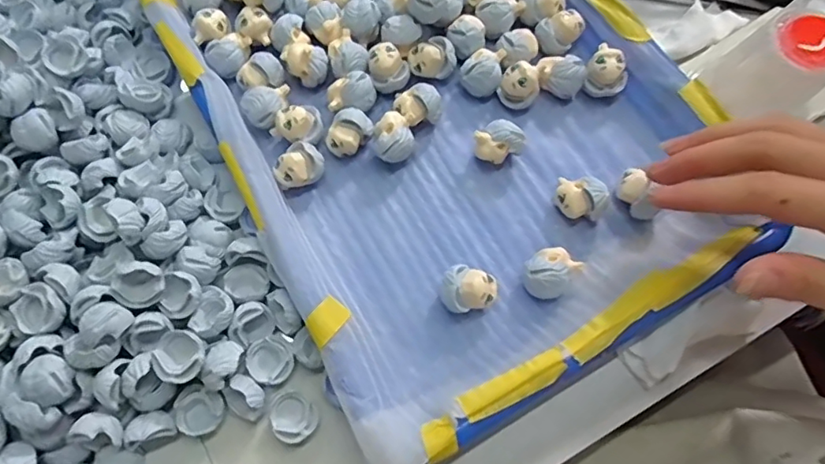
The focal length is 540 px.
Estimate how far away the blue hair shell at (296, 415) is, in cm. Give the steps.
Edges: (293, 391), (293, 446)
Real size ≈ 2.8 cm
Size in pixels = 446 - 391 = 55 px
Distance from the camera = focal length · real size / size in pixels = 540 · 2.8 / 55 = 27.5 cm
